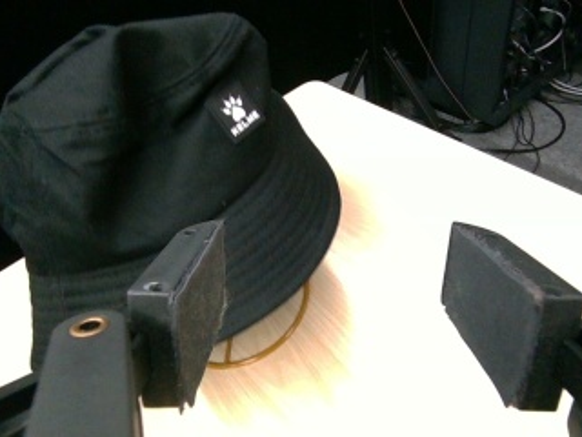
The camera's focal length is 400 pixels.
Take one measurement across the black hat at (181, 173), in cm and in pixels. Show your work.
Actual size ≈ 20.3 cm
Edges: (11, 236), (301, 130)
Size in the image = √((301 - 11)² + (236 - 130)²) = 309 px
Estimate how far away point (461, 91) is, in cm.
153.4
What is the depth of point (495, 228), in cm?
40.4
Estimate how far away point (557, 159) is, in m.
1.43
